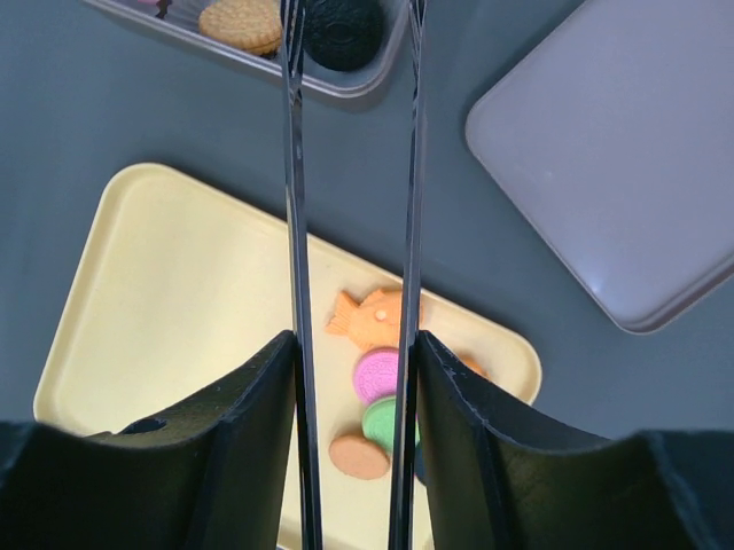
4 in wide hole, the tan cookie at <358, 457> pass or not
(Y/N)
Y

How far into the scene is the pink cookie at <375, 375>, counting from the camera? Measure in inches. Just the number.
11.9

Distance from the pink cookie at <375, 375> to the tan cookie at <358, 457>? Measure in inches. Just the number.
2.4

